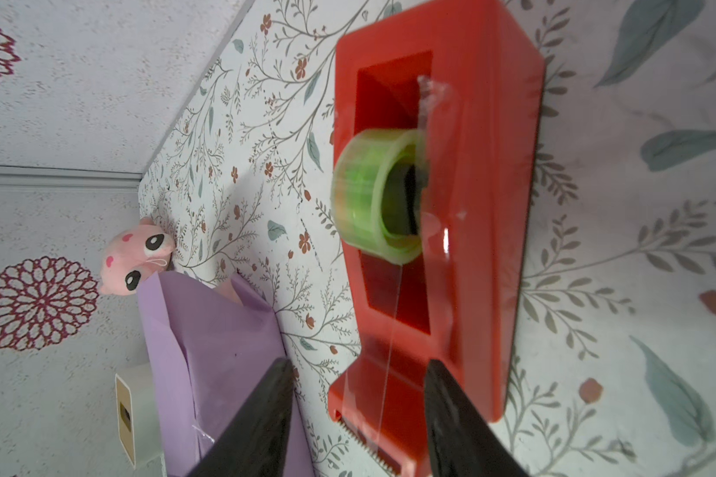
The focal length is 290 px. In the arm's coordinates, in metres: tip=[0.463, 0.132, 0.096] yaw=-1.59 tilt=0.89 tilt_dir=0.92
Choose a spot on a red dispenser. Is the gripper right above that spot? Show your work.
Red dispenser: at (437, 307)
Spot straight below the gripper: (405, 347)
Error right in the picture ≈ 0.018 m
Error up in the picture ≈ 0.020 m
Picture right, in the arm's axes = (cos(yaw), sin(yaw)) = (cos(-1.59), sin(-1.59)) = (-0.019, -1.000)
Picture up, in the arm's axes = (-sin(yaw), cos(yaw)) = (1.000, -0.019)
Move = error right · picture right + error up · picture up = 0.018 · (-0.019, -1.000) + 0.020 · (1.000, -0.019) = (0.020, -0.018) m
Target = tip + move = (0.463, 0.132) + (0.020, -0.018) = (0.483, 0.114) m
Length of the move = √(0.020² + (-0.018)²) = 0.027 m
Lined up (within 0.02 m)? 0.027 ≥ 0.02, so no
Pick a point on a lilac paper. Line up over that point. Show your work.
Lilac paper: at (214, 343)
Spot straight below the gripper: (405, 347)
Error right in the picture ≈ -0.174 m
Error up in the picture ≈ -0.046 m
Picture right, in the arm's axes = (cos(yaw), sin(yaw)) = (cos(-1.59), sin(-1.59)) = (-0.019, -1.000)
Picture up, in the arm's axes = (-sin(yaw), cos(yaw)) = (1.000, -0.019)
Move = error right · picture right + error up · picture up = -0.174 · (-0.019, -1.000) + (-0.046) · (1.000, -0.019) = (-0.043, 0.175) m
Target = tip + move = (0.463, 0.132) + (-0.043, 0.175) = (0.420, 0.307) m
Length of the move = √((-0.043)² + 0.175²) = 0.180 m
Already lined up (within 0.02 m)? 0.180 ≥ 0.02, so no
